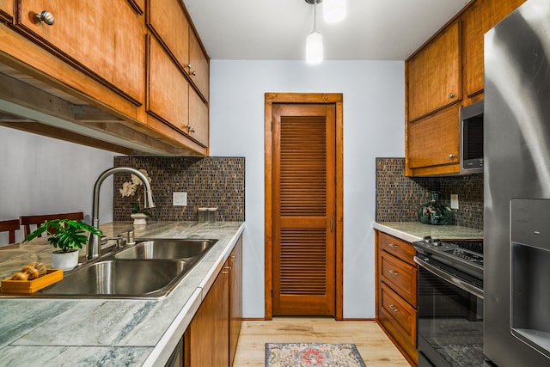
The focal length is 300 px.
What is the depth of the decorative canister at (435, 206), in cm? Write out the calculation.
Opposite edges: (418, 212), (454, 213)
Physical size ~ 30.2 cm
Apparent size = sqrt((454 - 418)**2 + (213 - 212)**2) = 36 px
Depth = focal length * physical size / apparent size = 300 * 30.2 / 36 = 251.7 cm
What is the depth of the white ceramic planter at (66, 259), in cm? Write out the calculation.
Opposite edges: (51, 260), (78, 260)
Physical size ~ 9.7 cm
Apparent size = 78 - 51 = 27 px
Depth = focal length * physical size / apparent size = 300 * 9.7 / 27 = 107.8 cm
